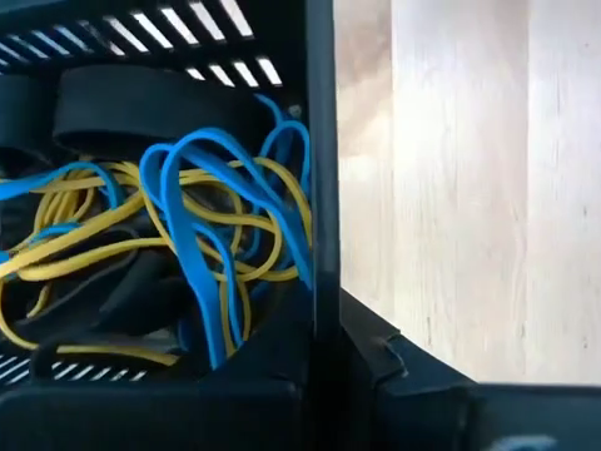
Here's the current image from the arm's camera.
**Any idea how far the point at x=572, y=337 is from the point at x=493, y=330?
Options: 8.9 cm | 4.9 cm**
4.9 cm

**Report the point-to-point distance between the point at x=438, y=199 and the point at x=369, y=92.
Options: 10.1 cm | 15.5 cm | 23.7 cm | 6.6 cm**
10.1 cm

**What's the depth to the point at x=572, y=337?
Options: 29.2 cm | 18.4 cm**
29.2 cm

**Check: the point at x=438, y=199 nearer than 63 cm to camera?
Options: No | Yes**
Yes

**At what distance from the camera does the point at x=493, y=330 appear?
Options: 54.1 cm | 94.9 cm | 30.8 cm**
30.8 cm

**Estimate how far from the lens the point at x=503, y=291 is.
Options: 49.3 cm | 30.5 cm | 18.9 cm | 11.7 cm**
30.5 cm

